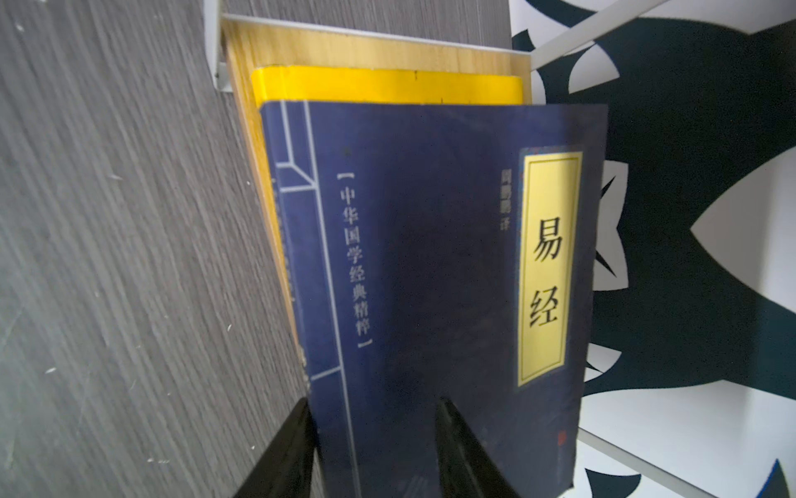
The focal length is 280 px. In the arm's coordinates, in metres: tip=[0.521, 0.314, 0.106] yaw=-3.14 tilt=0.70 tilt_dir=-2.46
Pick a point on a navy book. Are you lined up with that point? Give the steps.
Navy book: pixel (430, 258)
Going straight down, the gripper lands at: (376, 410)
Error right in the picture ≈ 0.014 m
Error up in the picture ≈ 0.048 m
Picture right, in the arm's axes = (cos(yaw), sin(yaw)) = (cos(-3.14), sin(-3.14)) = (-1.000, -0.002)
Picture up, in the arm's axes = (-sin(yaw), cos(yaw)) = (0.002, -1.000)
Move = error right * picture right + error up * picture up = 0.014 * (-1.000, -0.002) + 0.048 * (0.002, -1.000) = (-0.014, -0.048) m
Target = tip + move = (0.521, 0.314) + (-0.014, -0.048) = (0.507, 0.266) m
Length of the move = sqrt((-0.014)^2 + (-0.048)^2) = 0.050 m
Lined up (within 0.02 m)? 0.050 >= 0.02, so no
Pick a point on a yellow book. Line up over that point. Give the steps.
Yellow book: pixel (388, 88)
Going straight down, the gripper lands at: (376, 410)
Error right in the picture ≈ 0.021 m
Error up in the picture ≈ 0.114 m
Picture right, in the arm's axes = (cos(yaw), sin(yaw)) = (cos(-3.14), sin(-3.14)) = (-1.000, -0.002)
Picture up, in the arm's axes = (-sin(yaw), cos(yaw)) = (0.002, -1.000)
Move = error right * picture right + error up * picture up = 0.021 * (-1.000, -0.002) + 0.114 * (0.002, -1.000) = (-0.021, -0.114) m
Target = tip + move = (0.521, 0.314) + (-0.021, -0.114) = (0.500, 0.200) m
Length of the move = sqrt((-0.021)^2 + (-0.114)^2) = 0.116 m
Lined up before the move (within 0.02 m)? 0.116 >= 0.02, so no
